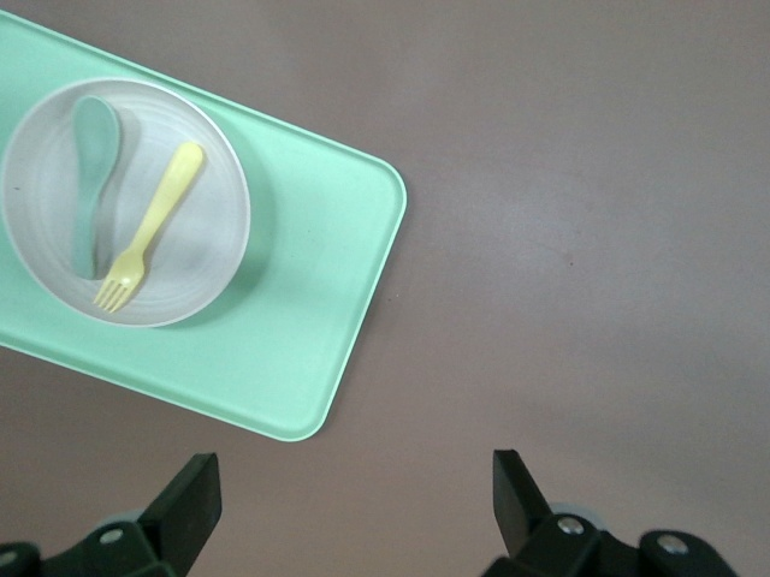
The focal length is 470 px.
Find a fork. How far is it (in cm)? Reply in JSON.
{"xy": [126, 273], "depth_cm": 39.4}
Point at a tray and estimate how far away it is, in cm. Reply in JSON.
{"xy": [258, 361], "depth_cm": 41.9}
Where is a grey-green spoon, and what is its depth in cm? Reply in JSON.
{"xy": [94, 119], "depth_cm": 35.9}
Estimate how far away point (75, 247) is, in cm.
39.5
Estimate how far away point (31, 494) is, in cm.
44.3
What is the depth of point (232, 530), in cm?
45.2
